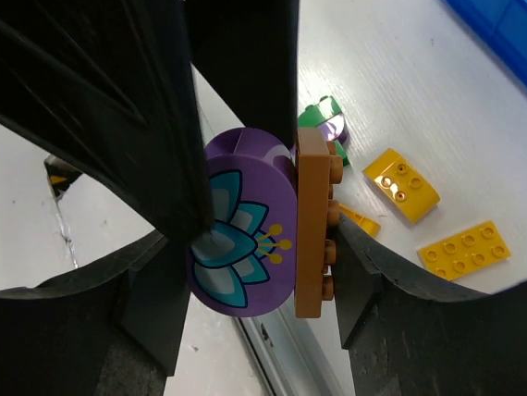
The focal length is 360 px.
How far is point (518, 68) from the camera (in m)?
0.315
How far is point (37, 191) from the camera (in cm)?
45.1
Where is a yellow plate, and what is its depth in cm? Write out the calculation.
Position in the image: (463, 250)
Endpoints: (457, 234), (472, 272)
Size in pixels = √((472 − 457)² + (272 − 234)²) = 41 px
True size ≈ 3.2 cm
Depth = focal length × true size / size in pixels = 360 × 3.2 / 41 = 28.1 cm
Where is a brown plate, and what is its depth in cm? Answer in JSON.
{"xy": [312, 229], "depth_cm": 11.7}
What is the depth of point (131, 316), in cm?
7.9
